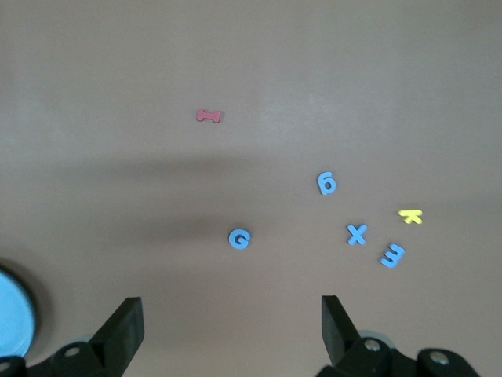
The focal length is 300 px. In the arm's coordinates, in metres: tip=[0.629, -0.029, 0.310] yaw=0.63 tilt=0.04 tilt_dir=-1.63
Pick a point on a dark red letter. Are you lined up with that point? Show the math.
Dark red letter: pixel (208, 117)
Spot straight below the gripper: (248, 199)
Offset right in the picture: about -0.057 m
Offset up in the picture: about 0.124 m
Picture right, in the arm's axes = (cos(yaw), sin(yaw)) = (cos(0.63), sin(0.63)) = (0.808, 0.589)
Picture up, in the arm's axes = (-sin(yaw), cos(yaw)) = (-0.589, 0.808)
Move = offset right * picture right + offset up * picture up = -0.057 * (0.808, 0.589) + 0.124 * (-0.589, 0.808) = (-0.119, 0.067) m
Goal = tip + move = (0.629, -0.029) + (-0.119, 0.067) = (0.510, 0.038) m
Distance to move = sqrt((-0.119)^2 + 0.067^2) = 0.137 m
Lined up (within 0.02 m)? 0.137 >= 0.02, so no
